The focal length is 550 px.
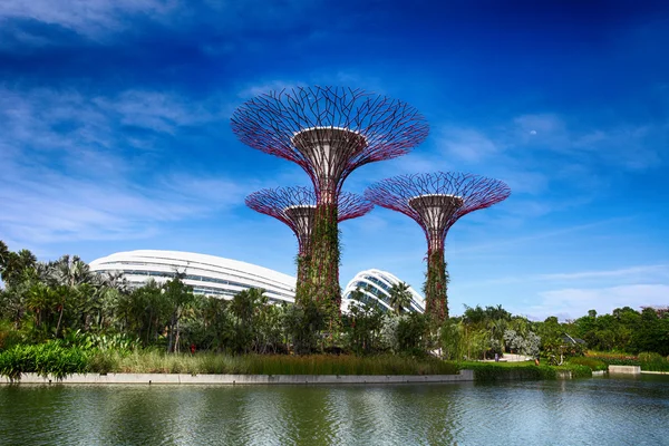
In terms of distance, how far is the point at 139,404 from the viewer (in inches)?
628

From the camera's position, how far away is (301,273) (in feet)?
141

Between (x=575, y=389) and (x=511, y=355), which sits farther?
(x=511, y=355)

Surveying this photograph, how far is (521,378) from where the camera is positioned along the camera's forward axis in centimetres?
3612

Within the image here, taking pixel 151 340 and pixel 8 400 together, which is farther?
pixel 151 340

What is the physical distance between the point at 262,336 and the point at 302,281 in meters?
9.55

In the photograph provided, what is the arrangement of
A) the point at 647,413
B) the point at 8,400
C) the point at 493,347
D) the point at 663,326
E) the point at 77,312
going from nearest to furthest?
the point at 8,400, the point at 647,413, the point at 77,312, the point at 493,347, the point at 663,326

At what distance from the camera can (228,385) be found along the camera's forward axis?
75.9 ft

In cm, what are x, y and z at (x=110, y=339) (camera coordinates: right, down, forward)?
(-1121, 584, 2775)

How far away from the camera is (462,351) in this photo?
3844 cm

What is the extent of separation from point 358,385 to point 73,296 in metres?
16.6

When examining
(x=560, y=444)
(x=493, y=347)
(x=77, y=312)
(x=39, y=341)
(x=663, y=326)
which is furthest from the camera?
(x=663, y=326)

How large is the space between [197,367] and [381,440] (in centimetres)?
1350

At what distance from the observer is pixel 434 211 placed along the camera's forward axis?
54.7 m

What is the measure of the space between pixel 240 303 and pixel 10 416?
18.8 meters

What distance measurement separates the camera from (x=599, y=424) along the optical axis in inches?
618

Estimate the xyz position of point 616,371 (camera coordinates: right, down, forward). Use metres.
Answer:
(27.03, 14.29, 53.12)

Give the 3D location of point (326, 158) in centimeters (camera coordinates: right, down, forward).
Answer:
(-62, -476, 4106)

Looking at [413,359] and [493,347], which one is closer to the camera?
[413,359]

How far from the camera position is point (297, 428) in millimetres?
12945

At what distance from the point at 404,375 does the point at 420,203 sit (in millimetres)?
28565

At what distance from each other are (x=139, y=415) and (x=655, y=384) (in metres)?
33.9

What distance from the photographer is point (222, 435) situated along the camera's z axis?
11891 mm
